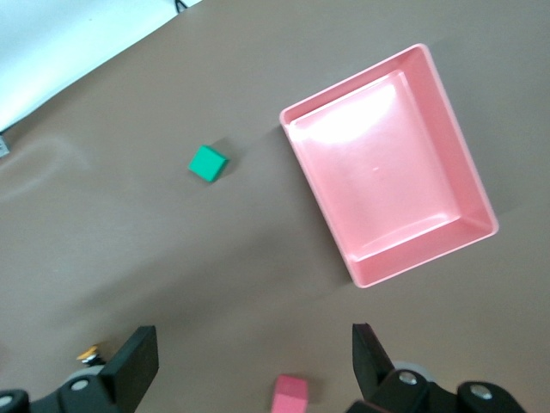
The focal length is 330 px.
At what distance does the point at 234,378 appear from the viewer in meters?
0.705

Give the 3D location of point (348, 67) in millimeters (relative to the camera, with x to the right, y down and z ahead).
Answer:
(127, -250, 590)

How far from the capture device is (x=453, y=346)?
657mm

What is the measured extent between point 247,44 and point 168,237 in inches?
15.62

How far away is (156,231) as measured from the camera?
66.6 cm

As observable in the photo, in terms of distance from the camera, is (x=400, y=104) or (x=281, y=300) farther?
(x=281, y=300)

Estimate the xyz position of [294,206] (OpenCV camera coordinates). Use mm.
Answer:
(33, -3, 637)

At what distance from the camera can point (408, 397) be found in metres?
0.094

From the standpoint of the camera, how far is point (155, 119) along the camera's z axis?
2.070 ft

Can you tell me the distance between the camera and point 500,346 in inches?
25.57

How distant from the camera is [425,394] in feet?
0.317

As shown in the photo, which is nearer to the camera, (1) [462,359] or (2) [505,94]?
(2) [505,94]

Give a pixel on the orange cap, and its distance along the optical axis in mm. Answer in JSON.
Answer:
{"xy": [89, 352], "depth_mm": 694}

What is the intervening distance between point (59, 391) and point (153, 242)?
0.597 meters

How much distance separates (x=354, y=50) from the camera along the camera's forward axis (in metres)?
0.585

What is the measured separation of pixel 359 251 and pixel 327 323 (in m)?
0.162

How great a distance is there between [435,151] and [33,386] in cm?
99.0
